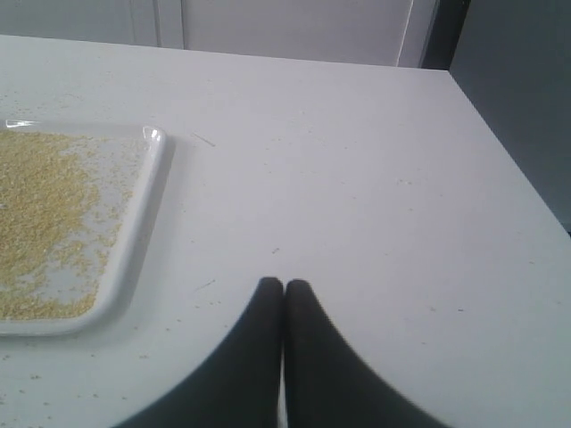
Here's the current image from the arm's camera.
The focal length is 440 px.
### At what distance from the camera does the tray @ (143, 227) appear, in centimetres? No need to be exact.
About 35 cm.

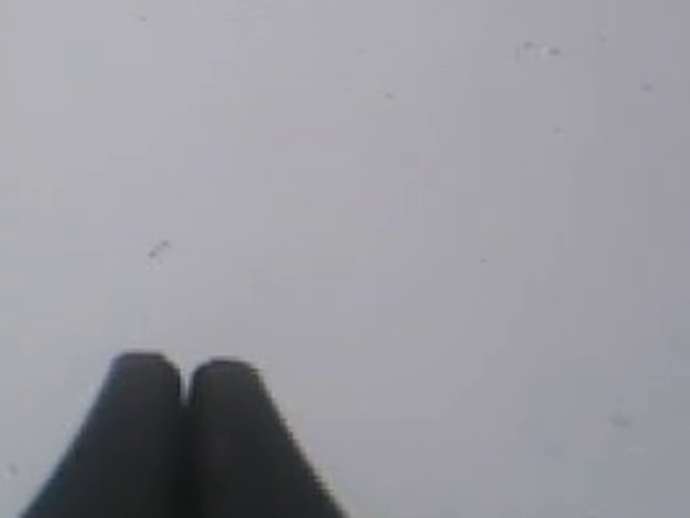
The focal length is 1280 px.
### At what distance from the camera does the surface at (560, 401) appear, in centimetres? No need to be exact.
About 32 cm.

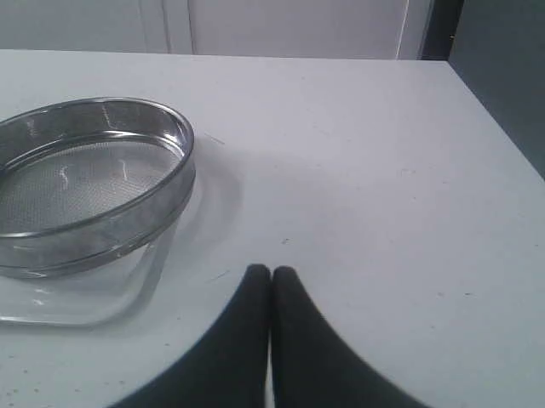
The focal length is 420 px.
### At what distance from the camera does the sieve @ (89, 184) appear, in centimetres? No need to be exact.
About 41 cm.

